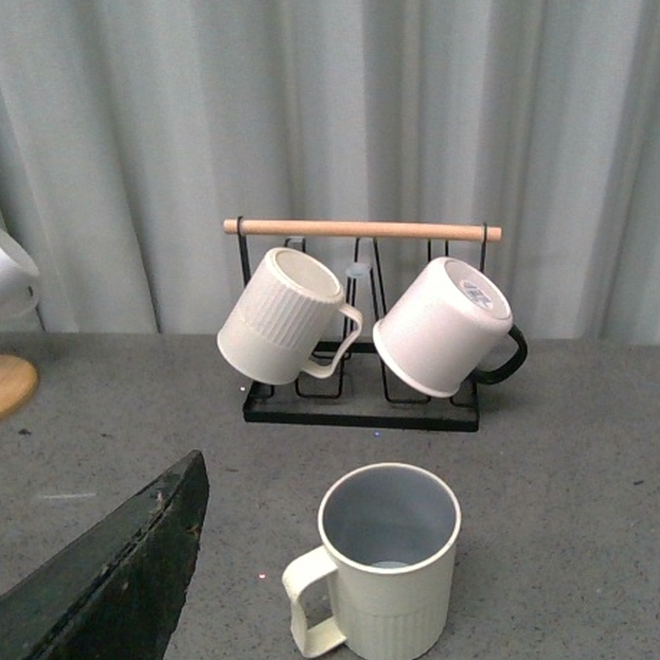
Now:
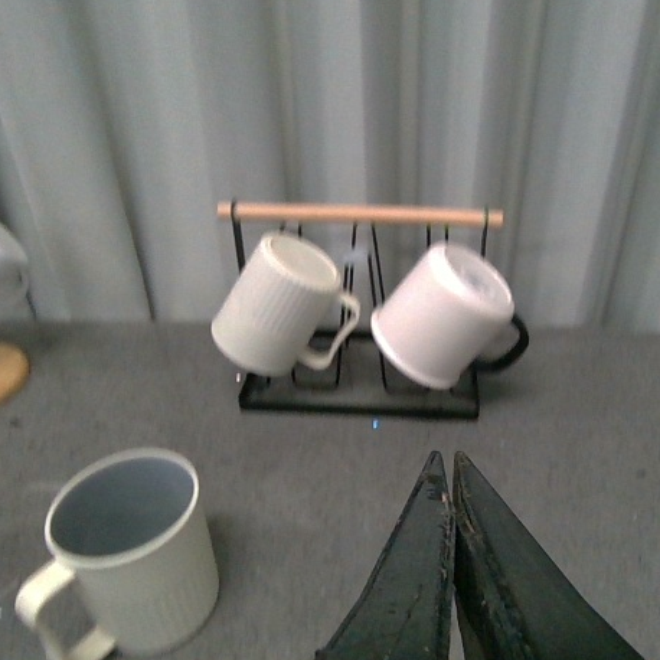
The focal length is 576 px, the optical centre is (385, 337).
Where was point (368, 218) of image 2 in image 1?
[370, 233]
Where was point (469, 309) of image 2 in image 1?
[468, 321]
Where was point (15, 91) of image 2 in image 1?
[28, 110]
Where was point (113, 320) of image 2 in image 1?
[119, 332]
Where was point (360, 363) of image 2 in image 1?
[363, 374]
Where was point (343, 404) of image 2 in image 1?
[345, 413]
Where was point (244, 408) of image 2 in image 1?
[248, 418]
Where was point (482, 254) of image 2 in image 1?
[480, 268]
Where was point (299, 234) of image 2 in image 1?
[303, 248]
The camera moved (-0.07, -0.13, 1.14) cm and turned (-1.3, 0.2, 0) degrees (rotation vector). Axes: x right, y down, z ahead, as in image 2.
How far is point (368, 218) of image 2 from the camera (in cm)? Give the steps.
In image 1: (370, 233)
Lens distortion: small
Without the rotation = (370, 233) rotated by (1.3, -0.2, 0) degrees = (368, 219)
Parallax in y = 219 - 218 = 1 px, too small to triangulate
Depth ~ 49.8 cm
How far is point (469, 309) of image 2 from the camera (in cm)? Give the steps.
In image 1: (468, 321)
Lens distortion: small
Without the rotation = (468, 321) rotated by (1.3, -0.2, 0) degrees = (466, 308)
Parallax in x = 466 - 469 = -3 px, too small to triangulate
Depth ~ 43.6 cm
